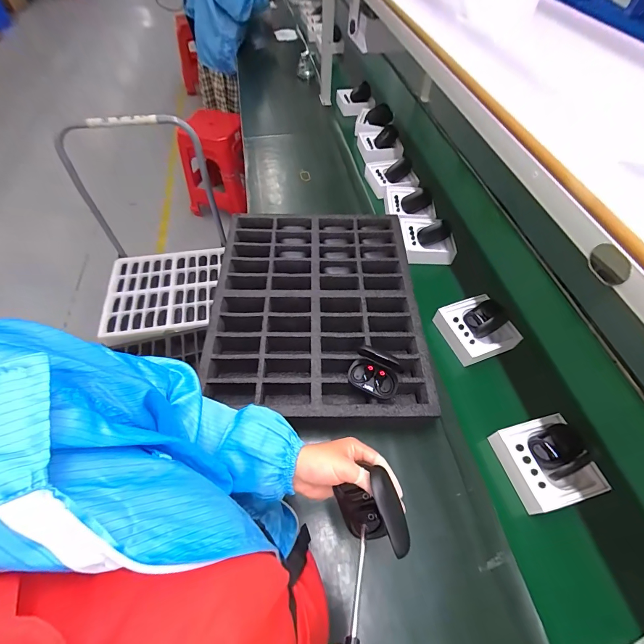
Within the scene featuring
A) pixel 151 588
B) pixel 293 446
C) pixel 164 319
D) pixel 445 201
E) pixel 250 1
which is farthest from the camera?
pixel 250 1

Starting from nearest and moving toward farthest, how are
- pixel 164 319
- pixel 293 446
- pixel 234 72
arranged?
pixel 293 446 → pixel 164 319 → pixel 234 72

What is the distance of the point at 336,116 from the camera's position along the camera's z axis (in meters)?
1.484

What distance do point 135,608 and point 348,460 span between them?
0.230 m

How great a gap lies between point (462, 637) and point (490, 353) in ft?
1.578

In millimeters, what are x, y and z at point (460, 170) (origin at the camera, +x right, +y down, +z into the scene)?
(615, -669, 1443)

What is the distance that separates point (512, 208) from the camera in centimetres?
113.6

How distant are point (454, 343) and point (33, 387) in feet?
2.376

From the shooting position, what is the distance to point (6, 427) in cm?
15.2

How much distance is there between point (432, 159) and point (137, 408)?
1.766 meters

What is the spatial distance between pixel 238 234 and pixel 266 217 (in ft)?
0.279

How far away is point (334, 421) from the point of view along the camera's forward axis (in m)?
0.568

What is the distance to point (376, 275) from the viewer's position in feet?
2.462

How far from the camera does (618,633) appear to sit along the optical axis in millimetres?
486

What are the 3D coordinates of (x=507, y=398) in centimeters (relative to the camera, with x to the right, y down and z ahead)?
(43.3, 17.8, 76.2)

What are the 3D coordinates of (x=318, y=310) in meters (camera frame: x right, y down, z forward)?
(-0.008, -0.024, 0.692)

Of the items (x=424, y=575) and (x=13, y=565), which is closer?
(x=13, y=565)

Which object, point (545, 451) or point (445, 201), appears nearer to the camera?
point (545, 451)

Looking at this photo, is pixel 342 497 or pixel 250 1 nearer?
pixel 342 497

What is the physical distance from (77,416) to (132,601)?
0.104m

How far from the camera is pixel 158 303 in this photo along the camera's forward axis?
145.8cm

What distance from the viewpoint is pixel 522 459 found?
575mm

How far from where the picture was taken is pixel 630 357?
768mm
